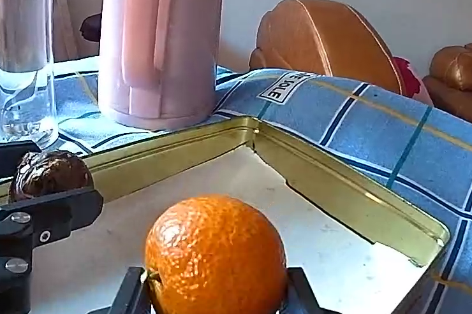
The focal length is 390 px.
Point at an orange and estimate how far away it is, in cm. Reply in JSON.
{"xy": [212, 251], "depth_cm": 10.0}
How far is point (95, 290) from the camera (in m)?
0.209
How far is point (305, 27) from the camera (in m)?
1.287
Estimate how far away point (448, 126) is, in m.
0.345
